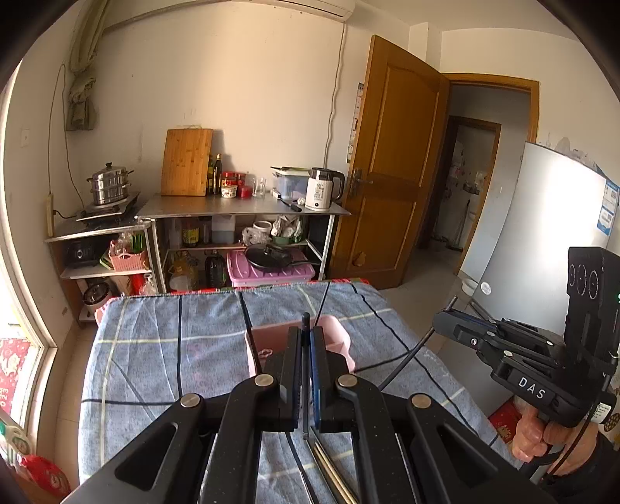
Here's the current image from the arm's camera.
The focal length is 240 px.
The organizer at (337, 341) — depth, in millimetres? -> roughly 373 millimetres
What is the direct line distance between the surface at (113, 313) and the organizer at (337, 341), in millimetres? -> roughly 535 millimetres
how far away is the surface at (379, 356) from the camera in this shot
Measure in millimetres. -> roughly 491 millimetres
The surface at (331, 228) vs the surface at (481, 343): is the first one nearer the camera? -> no
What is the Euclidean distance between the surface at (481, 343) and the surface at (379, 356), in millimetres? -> roughly 390 millimetres
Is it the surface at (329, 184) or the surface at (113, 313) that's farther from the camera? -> the surface at (329, 184)
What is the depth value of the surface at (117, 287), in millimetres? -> roughly 1250 millimetres
